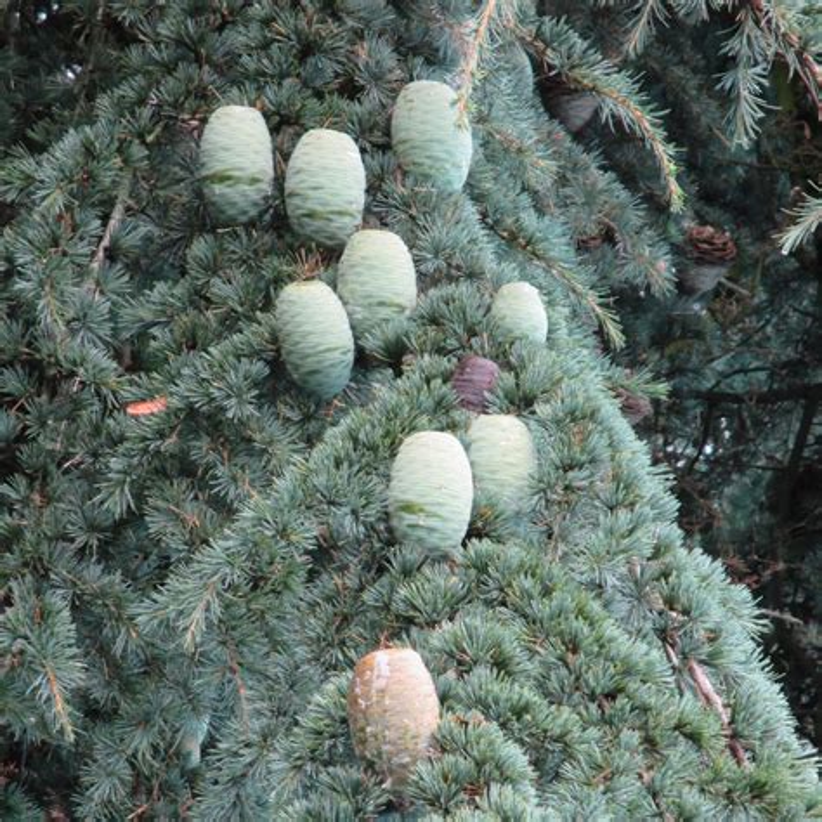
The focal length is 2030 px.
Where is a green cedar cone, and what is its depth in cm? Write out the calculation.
Pixel: (314, 337)
Edges: (300, 281), (330, 397)
Size in the image = sqrt((330 - 300)^2 + (397 - 281)^2) = 120 px
Real size: about 7.9 cm
Distance from the camera = focal length * real size / size in the image = 2030 * 7.9 / 120 = 133.6 cm
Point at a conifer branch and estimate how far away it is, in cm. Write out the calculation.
Pixel: (607, 92)
Edges: (541, 23), (684, 198)
Size in the image = sqrt((684 - 541)^2 + (198 - 23)^2) = 226 px
Real size: about 17.9 cm
Distance from the camera = focal length * real size / size in the image = 2030 * 17.9 / 226 = 160.8 cm
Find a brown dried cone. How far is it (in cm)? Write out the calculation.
Pixel: (392, 711)
Edges: (391, 649), (394, 788)
Size in the image = sqrt((394 - 391)^2 + (788 - 649)^2) = 139 px
Real size: about 7.5 cm
Distance from the camera = focal length * real size / size in the image = 2030 * 7.5 / 139 = 109.5 cm
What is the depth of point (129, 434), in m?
1.375
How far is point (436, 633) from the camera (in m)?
1.142
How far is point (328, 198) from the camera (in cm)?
138.1
